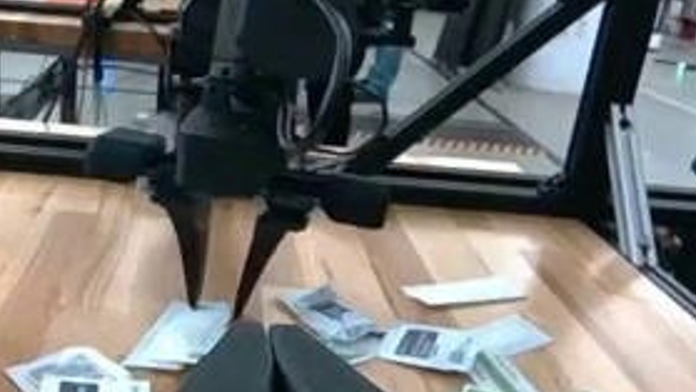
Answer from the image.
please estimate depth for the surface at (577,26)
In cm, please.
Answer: Roughly 80.9 cm.
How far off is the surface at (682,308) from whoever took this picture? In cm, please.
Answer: 63.3 cm or so.
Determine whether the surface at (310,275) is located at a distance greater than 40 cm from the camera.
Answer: Yes.
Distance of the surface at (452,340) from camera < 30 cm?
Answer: No.
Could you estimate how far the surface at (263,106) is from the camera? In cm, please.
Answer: It's about 42.2 cm away.
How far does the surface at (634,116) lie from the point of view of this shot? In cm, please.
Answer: 78.2 cm, roughly.
